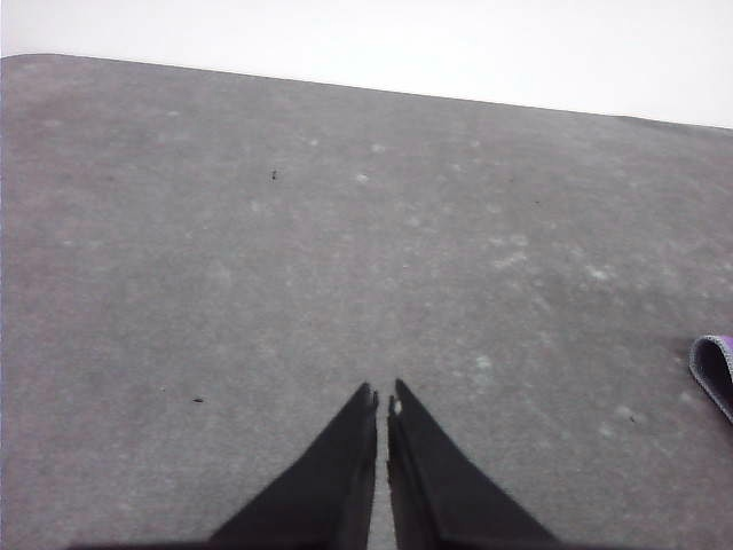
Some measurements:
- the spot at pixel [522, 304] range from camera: 348 mm
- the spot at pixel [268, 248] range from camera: 364 mm
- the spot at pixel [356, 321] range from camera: 313 mm
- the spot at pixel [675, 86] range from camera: 706 mm
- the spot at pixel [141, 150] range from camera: 460 mm
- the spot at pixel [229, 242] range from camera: 364 mm
